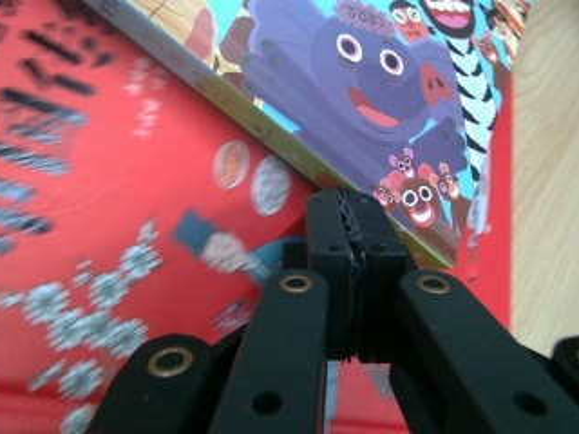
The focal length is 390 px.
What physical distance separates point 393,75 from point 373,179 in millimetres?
33

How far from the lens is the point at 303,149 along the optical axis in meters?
0.092

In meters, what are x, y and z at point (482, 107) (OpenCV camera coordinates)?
(0.066, -0.038, 0.133)

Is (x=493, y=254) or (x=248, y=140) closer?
(x=248, y=140)

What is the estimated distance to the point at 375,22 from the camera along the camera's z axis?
10.8cm

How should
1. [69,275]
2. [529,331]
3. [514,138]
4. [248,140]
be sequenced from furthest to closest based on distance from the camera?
[514,138], [529,331], [248,140], [69,275]

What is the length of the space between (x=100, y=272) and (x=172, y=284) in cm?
1.6

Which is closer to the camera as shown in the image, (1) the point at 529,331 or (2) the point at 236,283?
(2) the point at 236,283

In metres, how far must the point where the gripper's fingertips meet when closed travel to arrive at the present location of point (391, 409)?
0.056

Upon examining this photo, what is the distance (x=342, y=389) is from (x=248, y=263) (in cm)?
4.3

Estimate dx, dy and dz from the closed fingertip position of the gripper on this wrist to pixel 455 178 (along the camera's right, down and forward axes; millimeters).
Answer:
(37, -14, 5)

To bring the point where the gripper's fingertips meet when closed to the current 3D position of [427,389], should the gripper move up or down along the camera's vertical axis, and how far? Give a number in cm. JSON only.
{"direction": "down", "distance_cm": 2.8}

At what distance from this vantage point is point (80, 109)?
91 mm

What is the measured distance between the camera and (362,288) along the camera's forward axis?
0.249 ft

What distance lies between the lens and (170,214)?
9.5 centimetres

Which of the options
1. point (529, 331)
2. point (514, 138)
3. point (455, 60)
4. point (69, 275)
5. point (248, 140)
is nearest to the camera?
point (69, 275)

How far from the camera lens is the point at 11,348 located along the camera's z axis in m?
0.077

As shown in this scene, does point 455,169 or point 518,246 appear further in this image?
point 518,246

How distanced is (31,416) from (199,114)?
0.247 ft

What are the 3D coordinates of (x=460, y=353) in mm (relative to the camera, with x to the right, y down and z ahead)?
(24, 19, 54)

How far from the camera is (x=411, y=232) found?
102 mm

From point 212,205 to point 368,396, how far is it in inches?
2.68

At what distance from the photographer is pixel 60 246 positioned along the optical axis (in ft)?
0.275

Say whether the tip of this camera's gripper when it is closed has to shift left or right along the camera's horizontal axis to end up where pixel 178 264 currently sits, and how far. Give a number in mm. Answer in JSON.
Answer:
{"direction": "left", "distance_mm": 39}

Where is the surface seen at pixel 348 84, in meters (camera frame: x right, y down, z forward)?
(0.015, -0.034, 0.099)

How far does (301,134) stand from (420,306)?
47 mm

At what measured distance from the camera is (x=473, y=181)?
0.397 ft
